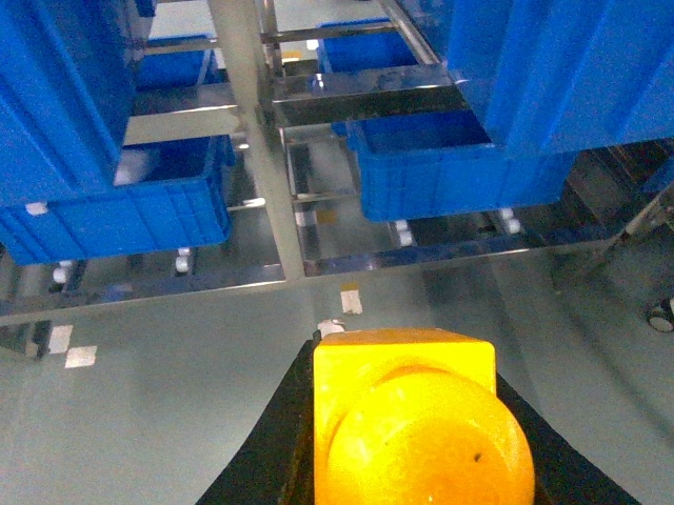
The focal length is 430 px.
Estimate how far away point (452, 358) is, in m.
0.07
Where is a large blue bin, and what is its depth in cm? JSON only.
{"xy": [68, 53], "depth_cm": 28.6}
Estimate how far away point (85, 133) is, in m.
0.31
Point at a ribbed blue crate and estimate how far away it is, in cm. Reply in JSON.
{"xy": [172, 210], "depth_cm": 77.6}
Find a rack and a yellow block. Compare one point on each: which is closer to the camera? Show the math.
Rack: pixel (289, 236), depth ≈ 68.1 cm
Yellow block: pixel (413, 426), depth ≈ 6.1 cm
Depths: 6.1 < 68.1
Closer: yellow block
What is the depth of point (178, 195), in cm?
75.2
